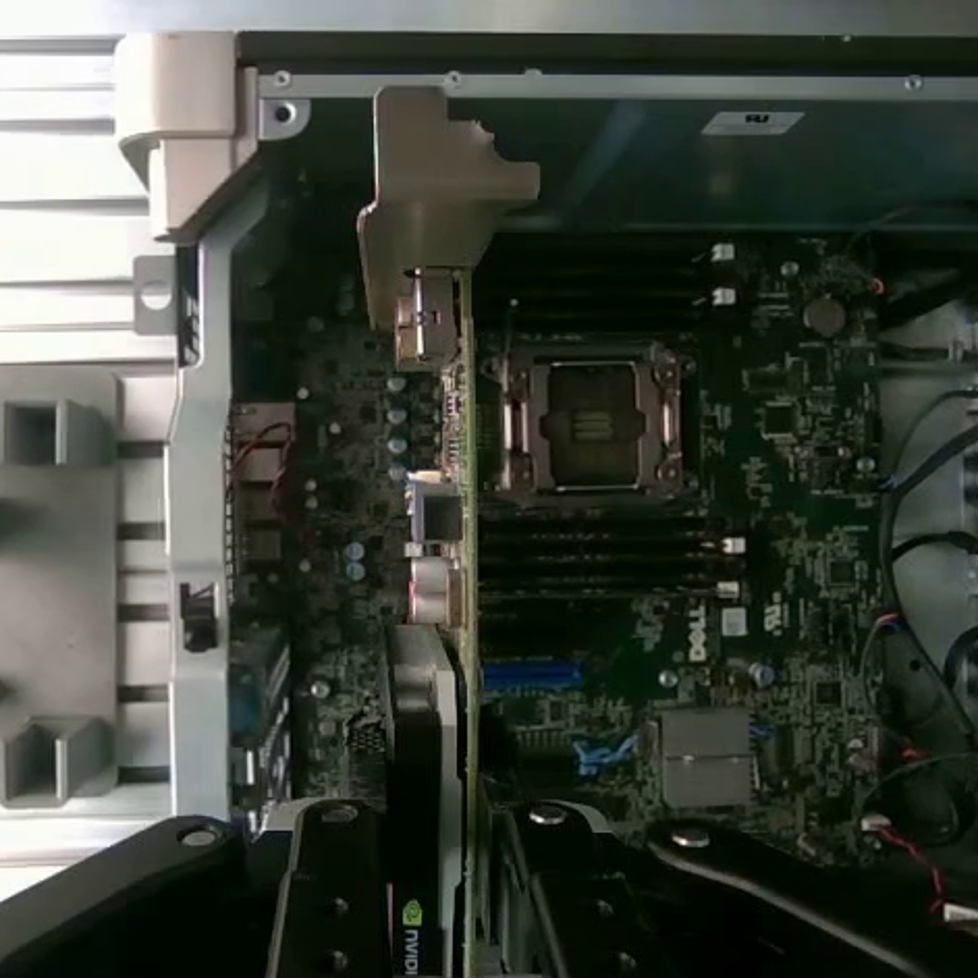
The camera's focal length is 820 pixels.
The real-world width of the CPU socket is close to 0.084 meters.
In this image, the depth of the CPU socket is roughly 0.384 meters.
